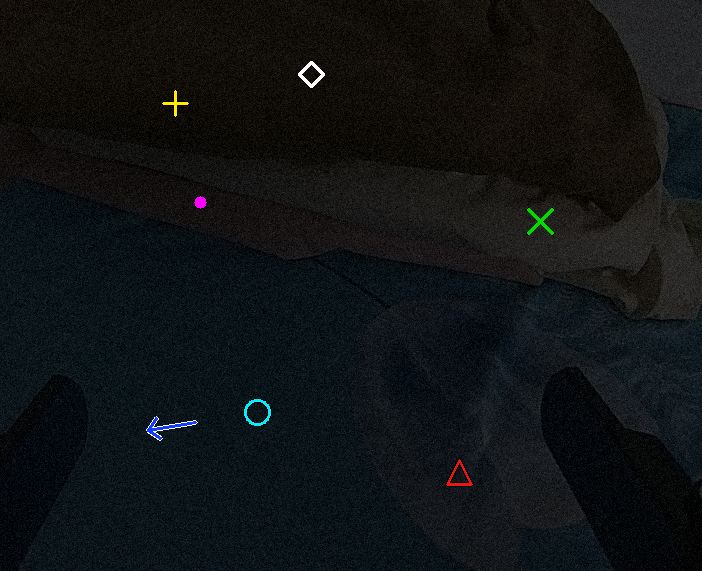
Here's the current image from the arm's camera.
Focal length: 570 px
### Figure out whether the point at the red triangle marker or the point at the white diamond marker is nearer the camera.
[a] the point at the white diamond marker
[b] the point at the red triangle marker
b

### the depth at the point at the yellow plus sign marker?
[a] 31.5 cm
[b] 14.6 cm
a

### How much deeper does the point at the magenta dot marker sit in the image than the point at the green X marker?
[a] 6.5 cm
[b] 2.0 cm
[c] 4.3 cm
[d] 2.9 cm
a

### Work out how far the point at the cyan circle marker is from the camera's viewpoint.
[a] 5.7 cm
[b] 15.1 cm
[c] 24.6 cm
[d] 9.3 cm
c

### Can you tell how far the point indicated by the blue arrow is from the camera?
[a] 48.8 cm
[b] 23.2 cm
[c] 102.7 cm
b

